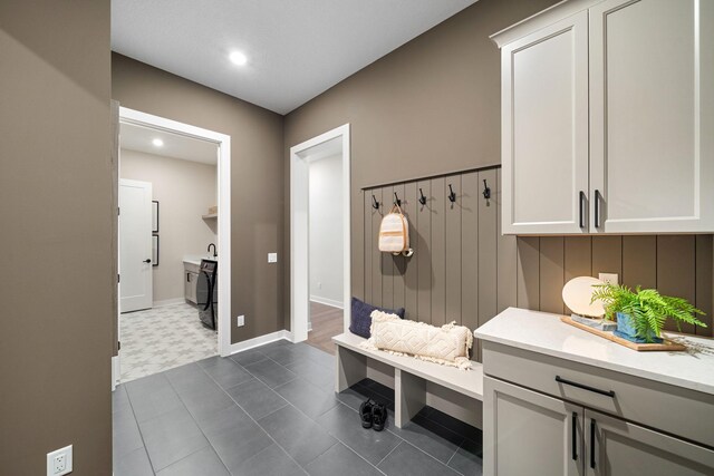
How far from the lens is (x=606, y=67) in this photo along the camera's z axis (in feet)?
3.89

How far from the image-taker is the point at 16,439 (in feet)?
3.57

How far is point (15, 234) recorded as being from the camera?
1.09 m

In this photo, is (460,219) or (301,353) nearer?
(460,219)

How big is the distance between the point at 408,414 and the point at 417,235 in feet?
4.16

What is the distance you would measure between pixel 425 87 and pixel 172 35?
2.02 m

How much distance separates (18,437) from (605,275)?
2670 millimetres

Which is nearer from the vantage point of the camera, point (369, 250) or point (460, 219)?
point (460, 219)

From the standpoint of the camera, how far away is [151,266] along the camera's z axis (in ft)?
16.4

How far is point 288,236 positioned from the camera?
3.48 m

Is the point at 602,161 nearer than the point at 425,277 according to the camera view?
Yes

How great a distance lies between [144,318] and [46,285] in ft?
13.0

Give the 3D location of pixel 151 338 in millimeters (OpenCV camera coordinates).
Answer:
(-2598, 1267, 3477)

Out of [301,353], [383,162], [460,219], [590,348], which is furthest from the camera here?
[301,353]

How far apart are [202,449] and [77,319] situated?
3.51ft

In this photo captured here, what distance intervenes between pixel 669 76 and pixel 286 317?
143 inches

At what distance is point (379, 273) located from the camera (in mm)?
2418

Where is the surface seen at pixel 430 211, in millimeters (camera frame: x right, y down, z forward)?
(551, -202, 2078)

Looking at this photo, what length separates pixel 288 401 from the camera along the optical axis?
7.04ft

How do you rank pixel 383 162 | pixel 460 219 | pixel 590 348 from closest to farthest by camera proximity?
pixel 590 348 → pixel 460 219 → pixel 383 162

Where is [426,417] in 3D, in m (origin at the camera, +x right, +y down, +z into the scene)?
(0.49, 1.27, 1.95)

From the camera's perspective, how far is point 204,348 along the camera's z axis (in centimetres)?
315

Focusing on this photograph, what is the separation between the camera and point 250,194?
3203mm
